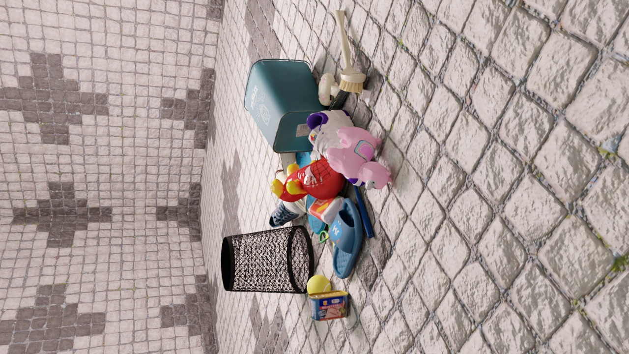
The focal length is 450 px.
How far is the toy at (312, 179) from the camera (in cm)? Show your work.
Edge pixels: (271, 189), (343, 175)
Actual size across the line of sight ~ 19.0 cm
Size in the image = sqrt((343 - 271)**2 + (189 - 175)**2) = 73 px
Distance = focal length * actual size / size in the image = 450 * 19.0 / 73 = 117.1 cm
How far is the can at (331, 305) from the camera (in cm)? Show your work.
Edge pixels: (310, 305), (349, 305)
Actual size across the line of sight ~ 9.6 cm
Size in the image = 349 - 310 = 39 px
Distance = focal length * actual size / size in the image = 450 * 9.6 / 39 = 110.8 cm
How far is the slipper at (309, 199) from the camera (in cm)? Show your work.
Edge pixels: (299, 152), (319, 234)
Actual size across the line of sight ~ 24.4 cm
Size in the image = sqrt((319 - 299)**2 + (234 - 152)**2) = 84 px
Distance = focal length * actual size / size in the image = 450 * 24.4 / 84 = 130.7 cm
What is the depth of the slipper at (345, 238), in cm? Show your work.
Edge pixels: (343, 201), (351, 272)
Actual size across the line of sight ~ 17.2 cm
Size in the image = sqrt((351 - 343)**2 + (272 - 201)**2) = 71 px
Distance = focal length * actual size / size in the image = 450 * 17.2 / 71 = 109.0 cm
